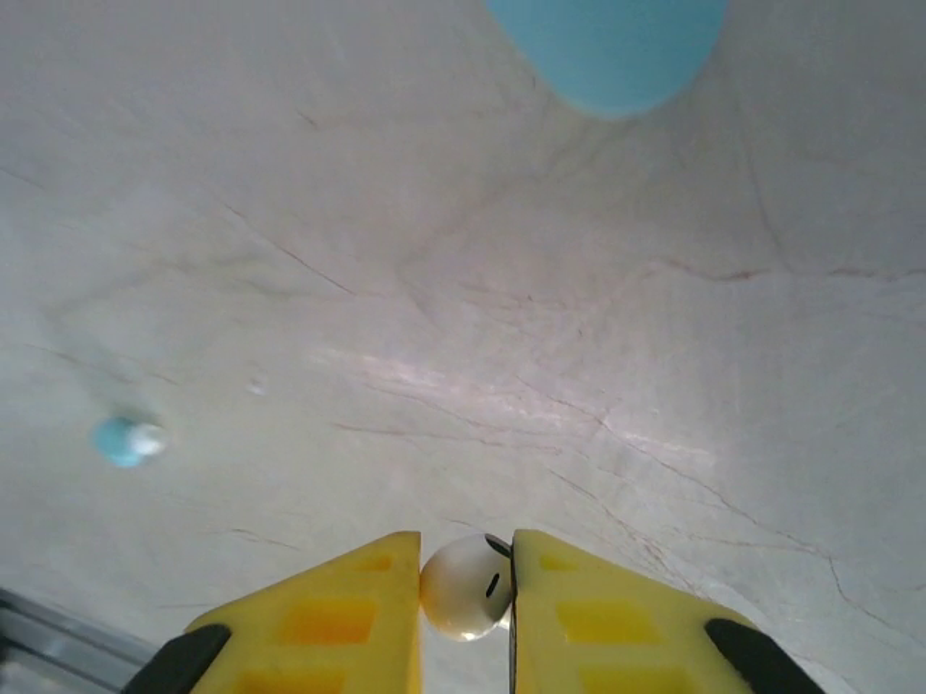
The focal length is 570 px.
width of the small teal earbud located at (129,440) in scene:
2.3 cm
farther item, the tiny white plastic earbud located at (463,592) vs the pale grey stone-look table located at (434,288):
the pale grey stone-look table
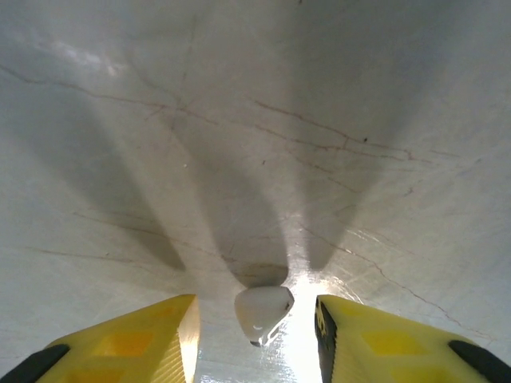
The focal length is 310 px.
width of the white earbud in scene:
1.7 cm
